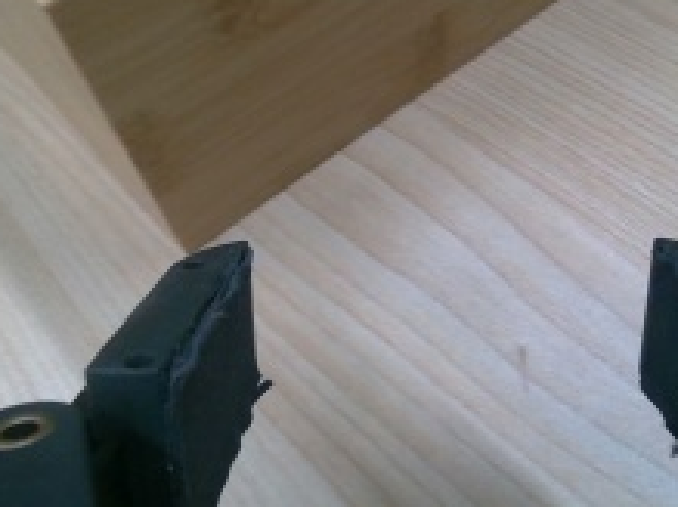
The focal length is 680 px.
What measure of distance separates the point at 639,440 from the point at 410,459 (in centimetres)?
4.6

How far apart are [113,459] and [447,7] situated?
0.144 m

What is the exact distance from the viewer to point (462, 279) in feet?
0.512

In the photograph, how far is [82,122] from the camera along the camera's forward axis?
168 millimetres

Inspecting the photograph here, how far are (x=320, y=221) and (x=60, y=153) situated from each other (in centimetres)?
8.0

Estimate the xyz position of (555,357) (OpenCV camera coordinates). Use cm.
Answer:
(4.7, 2.2, 14.3)

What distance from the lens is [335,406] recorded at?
144 millimetres

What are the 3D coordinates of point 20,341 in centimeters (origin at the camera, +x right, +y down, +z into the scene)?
(-7.3, 2.0, 16.2)

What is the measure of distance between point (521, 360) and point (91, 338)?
0.098 metres

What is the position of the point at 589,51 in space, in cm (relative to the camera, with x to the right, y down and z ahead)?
(7.4, -6.0, 19.1)

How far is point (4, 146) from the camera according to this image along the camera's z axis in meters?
0.198

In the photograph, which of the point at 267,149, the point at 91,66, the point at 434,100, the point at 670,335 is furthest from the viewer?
the point at 434,100

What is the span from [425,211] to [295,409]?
0.191ft

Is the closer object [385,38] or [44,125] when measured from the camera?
[385,38]

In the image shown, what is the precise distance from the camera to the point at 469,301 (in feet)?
0.501

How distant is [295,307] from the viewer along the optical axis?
158 millimetres

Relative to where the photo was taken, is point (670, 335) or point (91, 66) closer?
point (670, 335)

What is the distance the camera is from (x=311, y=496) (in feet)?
0.441

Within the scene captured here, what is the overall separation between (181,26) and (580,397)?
0.108m

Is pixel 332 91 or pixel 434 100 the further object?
pixel 434 100

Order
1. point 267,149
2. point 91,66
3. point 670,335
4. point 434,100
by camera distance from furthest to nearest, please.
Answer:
point 434,100
point 267,149
point 91,66
point 670,335

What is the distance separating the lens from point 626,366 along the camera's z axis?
0.139 metres

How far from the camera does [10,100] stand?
0.209m
